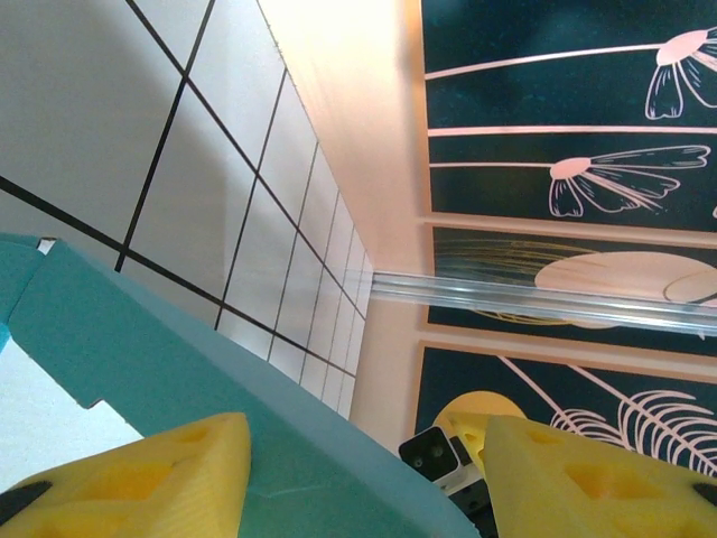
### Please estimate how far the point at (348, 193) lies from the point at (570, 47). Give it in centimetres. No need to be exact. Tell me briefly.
Around 30 cm.

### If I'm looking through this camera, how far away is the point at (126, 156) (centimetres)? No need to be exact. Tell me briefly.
Estimated at 20 cm.

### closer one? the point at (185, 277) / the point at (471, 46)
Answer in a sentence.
The point at (185, 277) is the nearer one.

